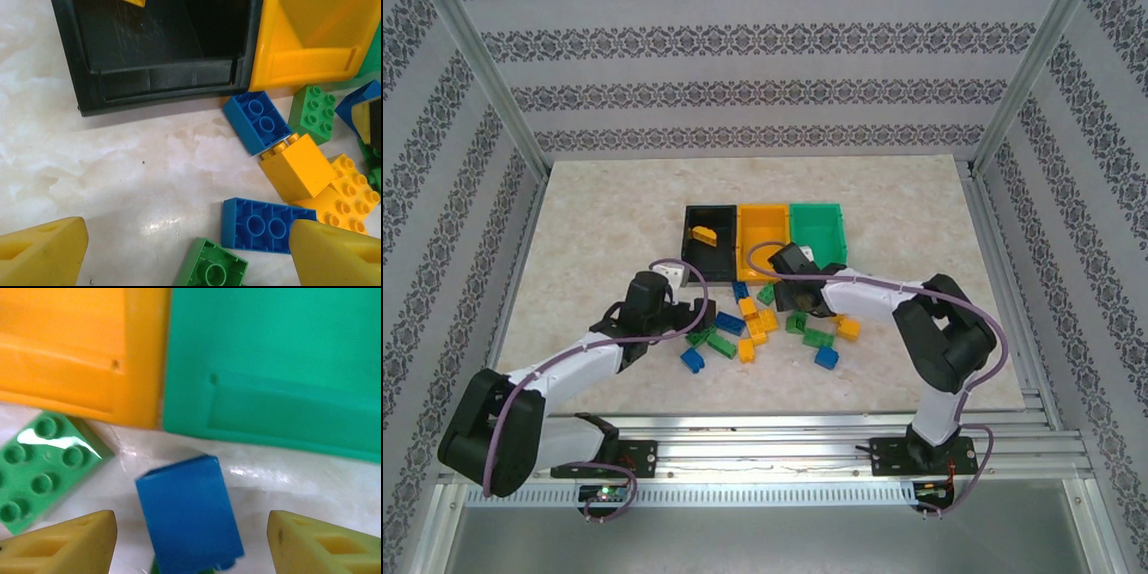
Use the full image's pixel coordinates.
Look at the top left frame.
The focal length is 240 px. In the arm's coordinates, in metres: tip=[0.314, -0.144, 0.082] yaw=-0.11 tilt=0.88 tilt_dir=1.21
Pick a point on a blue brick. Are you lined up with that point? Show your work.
Blue brick: pixel (256, 118)
Spot straight below the gripper: (157, 234)
Error right in the picture: about 0.073 m
Error up in the picture: about 0.089 m
Picture right, in the arm's axes = (cos(yaw), sin(yaw)) = (cos(-0.11), sin(-0.11)) = (0.994, -0.110)
Picture up, in the arm's axes = (-sin(yaw), cos(yaw)) = (0.110, 0.994)
Move = error right * picture right + error up * picture up = 0.073 * (0.994, -0.110) + 0.089 * (0.110, 0.994) = (0.082, 0.080) m
Target = tip + move = (0.314, -0.144) + (0.082, 0.080) = (0.396, -0.064) m
Length of the move = sqrt(0.082^2 + 0.080^2) = 0.115 m
Lined up (within 0.02 m)? 0.115 >= 0.02, so no
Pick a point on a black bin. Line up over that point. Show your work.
Black bin: pixel (161, 89)
Spot straight below the gripper: (157, 234)
Error right in the picture: about -0.010 m
Error up in the picture: about 0.088 m
Picture right, in the arm's axes = (cos(yaw), sin(yaw)) = (cos(-0.11), sin(-0.11)) = (0.994, -0.110)
Picture up, in the arm's axes = (-sin(yaw), cos(yaw)) = (0.110, 0.994)
Move = error right * picture right + error up * picture up = -0.010 * (0.994, -0.110) + 0.088 * (0.110, 0.994) = (0.000, 0.089) m
Target = tip + move = (0.314, -0.144) + (0.000, 0.089) = (0.314, -0.055) m
Length of the move = sqrt(0.000^2 + 0.089^2) = 0.089 m
Lined up before moving (within 0.02 m)? 0.089 >= 0.02, so no
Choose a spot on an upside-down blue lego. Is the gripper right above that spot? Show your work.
Upside-down blue lego: pixel (258, 223)
Spot straight below the gripper: (157, 234)
Error right in the picture: about 0.063 m
Error up in the picture: about 0.007 m
Picture right, in the arm's axes = (cos(yaw), sin(yaw)) = (cos(-0.11), sin(-0.11)) = (0.994, -0.110)
Picture up, in the arm's axes = (-sin(yaw), cos(yaw)) = (0.110, 0.994)
Move = error right * picture right + error up * picture up = 0.063 * (0.994, -0.110) + 0.007 * (0.110, 0.994) = (0.063, 0.000) m
Target = tip + move = (0.314, -0.144) + (0.063, 0.000) = (0.377, -0.144) m
Length of the move = sqrt(0.063^2 + 0.000^2) = 0.063 m
Lined up (within 0.02 m)? 0.063 >= 0.02, so no
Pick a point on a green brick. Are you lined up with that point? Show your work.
Green brick: pixel (313, 112)
Spot straight below the gripper: (157, 234)
Error right in the picture: about 0.128 m
Error up in the picture: about 0.102 m
Picture right, in the arm's axes = (cos(yaw), sin(yaw)) = (cos(-0.11), sin(-0.11)) = (0.994, -0.110)
Picture up, in the arm's axes = (-sin(yaw), cos(yaw)) = (0.110, 0.994)
Move = error right * picture right + error up * picture up = 0.128 * (0.994, -0.110) + 0.102 * (0.110, 0.994) = (0.138, 0.087) m
Target = tip + move = (0.314, -0.144) + (0.138, 0.087) = (0.452, -0.057) m
Length of the move = sqrt(0.138^2 + 0.087^2) = 0.163 m
Lined up (within 0.02 m)? 0.163 >= 0.02, so no
